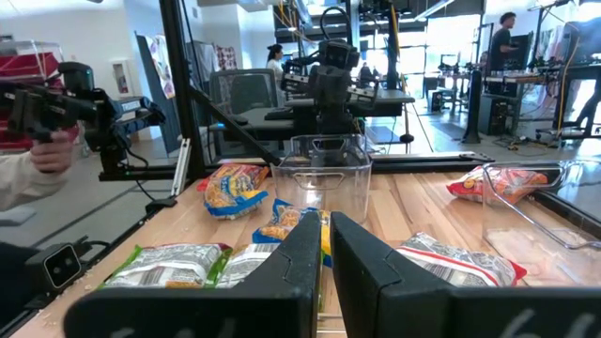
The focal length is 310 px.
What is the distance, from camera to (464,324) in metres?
0.037

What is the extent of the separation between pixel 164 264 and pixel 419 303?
373 millimetres

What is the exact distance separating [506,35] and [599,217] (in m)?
4.656

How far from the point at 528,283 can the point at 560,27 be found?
15.334 ft

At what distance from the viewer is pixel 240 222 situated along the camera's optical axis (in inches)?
21.77

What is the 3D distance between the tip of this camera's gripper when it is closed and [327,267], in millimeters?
310

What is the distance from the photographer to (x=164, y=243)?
499 mm

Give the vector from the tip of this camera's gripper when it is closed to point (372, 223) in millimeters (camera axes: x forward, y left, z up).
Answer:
(413, -116, -72)

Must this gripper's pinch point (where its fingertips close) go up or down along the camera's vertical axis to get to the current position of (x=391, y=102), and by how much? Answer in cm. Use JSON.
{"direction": "up", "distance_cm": 25.8}

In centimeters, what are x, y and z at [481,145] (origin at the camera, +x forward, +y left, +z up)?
(392.8, -237.0, 34.3)

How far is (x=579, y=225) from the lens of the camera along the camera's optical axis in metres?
0.464

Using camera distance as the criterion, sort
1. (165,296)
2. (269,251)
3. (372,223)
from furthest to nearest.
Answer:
(372,223) → (269,251) → (165,296)

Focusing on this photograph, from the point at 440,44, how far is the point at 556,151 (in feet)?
7.143

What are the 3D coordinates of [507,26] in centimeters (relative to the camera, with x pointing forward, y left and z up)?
(398.6, -276.3, 191.5)

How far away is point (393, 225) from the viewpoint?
0.511m

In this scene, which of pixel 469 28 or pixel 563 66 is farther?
pixel 469 28

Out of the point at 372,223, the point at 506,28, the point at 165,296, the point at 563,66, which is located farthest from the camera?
the point at 506,28

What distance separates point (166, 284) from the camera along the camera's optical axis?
0.341 metres

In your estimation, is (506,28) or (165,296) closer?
(165,296)

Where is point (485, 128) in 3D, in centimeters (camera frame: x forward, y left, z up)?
(439.5, -270.8, 63.0)

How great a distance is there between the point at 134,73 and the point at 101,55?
1.371 feet

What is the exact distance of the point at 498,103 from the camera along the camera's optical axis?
4.196 meters

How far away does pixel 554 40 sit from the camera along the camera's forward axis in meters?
3.641

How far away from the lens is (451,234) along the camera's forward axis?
0.474 m

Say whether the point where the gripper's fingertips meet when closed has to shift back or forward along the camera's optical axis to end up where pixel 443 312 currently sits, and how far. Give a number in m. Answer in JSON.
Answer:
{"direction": "back", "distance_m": 0.068}

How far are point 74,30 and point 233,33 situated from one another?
78.70 inches
